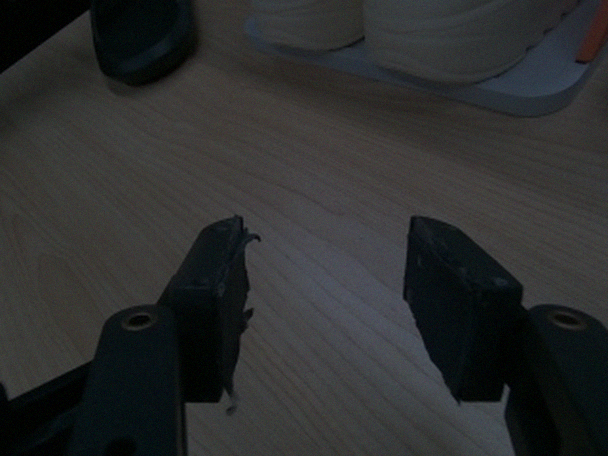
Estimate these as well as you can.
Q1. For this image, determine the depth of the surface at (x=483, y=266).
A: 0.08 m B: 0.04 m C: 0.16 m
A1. A: 0.08 m

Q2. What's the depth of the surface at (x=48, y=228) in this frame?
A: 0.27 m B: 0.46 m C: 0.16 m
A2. A: 0.27 m

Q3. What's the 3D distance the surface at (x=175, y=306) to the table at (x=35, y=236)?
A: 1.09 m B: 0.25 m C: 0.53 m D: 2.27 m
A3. B: 0.25 m

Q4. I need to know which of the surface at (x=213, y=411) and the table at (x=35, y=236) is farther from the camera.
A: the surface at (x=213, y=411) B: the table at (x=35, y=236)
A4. B: the table at (x=35, y=236)

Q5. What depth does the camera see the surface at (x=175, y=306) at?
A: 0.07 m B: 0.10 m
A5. A: 0.07 m

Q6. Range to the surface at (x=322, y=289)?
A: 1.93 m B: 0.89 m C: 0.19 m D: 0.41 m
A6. C: 0.19 m

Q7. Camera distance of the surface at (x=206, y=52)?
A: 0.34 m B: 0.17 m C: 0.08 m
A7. A: 0.34 m

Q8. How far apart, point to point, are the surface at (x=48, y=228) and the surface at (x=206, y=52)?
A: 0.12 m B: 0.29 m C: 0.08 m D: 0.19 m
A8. D: 0.19 m

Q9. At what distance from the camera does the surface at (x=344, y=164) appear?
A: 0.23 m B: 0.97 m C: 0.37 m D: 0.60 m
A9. A: 0.23 m

